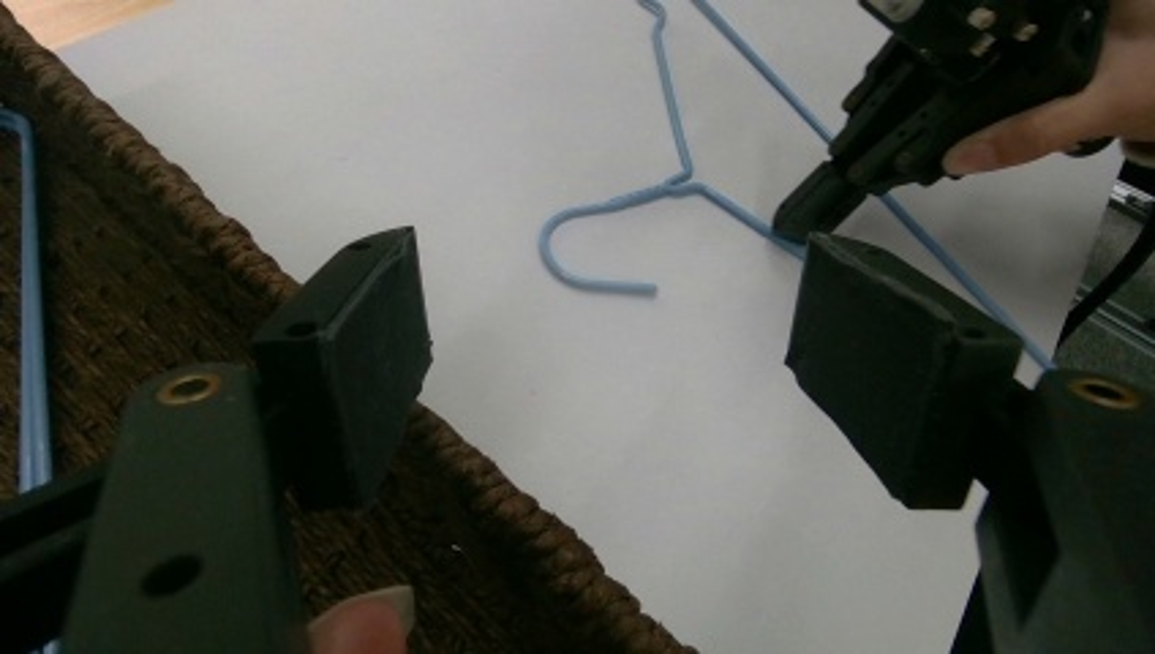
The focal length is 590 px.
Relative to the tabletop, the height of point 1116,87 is 11.1 centimetres.
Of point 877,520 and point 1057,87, point 877,520 is lower.
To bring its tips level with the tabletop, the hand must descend 13.7 centimetres.
